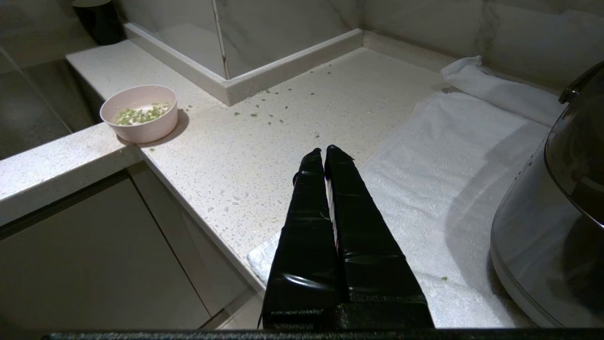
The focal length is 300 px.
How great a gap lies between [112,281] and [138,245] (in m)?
0.092

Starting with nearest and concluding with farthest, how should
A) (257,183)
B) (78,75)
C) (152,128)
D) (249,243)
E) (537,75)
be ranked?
(249,243) → (257,183) → (152,128) → (537,75) → (78,75)

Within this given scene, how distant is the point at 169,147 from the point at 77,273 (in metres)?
0.313

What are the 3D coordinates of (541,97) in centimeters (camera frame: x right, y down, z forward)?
(39.3, -12.2, 50.4)

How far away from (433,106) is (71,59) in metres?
0.833

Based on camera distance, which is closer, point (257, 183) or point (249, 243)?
point (249, 243)

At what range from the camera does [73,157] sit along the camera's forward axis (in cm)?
48.3

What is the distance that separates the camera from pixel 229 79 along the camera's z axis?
0.572 metres

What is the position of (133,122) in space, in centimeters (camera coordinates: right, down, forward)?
(-28.5, -8.4, 51.7)

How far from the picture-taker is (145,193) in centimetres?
58.1

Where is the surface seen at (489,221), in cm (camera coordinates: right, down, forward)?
(22.8, 6.0, 37.5)

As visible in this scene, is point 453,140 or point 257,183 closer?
point 257,183

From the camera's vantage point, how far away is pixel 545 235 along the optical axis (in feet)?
0.784

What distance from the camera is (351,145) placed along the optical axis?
0.493m

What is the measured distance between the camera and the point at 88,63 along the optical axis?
72.6 centimetres

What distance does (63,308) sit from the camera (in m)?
0.592

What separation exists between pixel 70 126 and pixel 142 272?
489 millimetres

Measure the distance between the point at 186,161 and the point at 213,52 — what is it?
217mm

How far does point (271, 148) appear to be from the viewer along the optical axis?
0.488 metres

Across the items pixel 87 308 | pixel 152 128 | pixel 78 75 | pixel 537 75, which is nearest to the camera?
pixel 152 128

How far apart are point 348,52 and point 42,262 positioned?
0.741 metres

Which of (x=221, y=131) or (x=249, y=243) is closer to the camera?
(x=249, y=243)

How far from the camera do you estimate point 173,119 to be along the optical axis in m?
0.512
